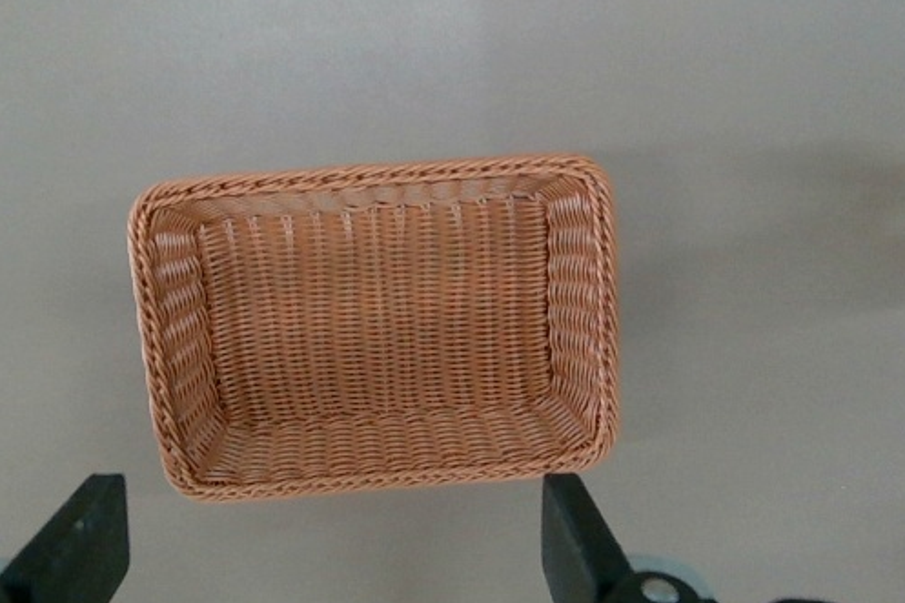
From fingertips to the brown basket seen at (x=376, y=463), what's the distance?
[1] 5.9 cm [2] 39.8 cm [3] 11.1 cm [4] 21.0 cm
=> [2]
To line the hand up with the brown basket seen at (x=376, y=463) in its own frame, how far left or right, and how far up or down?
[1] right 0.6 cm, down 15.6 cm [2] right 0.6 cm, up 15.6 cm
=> [1]
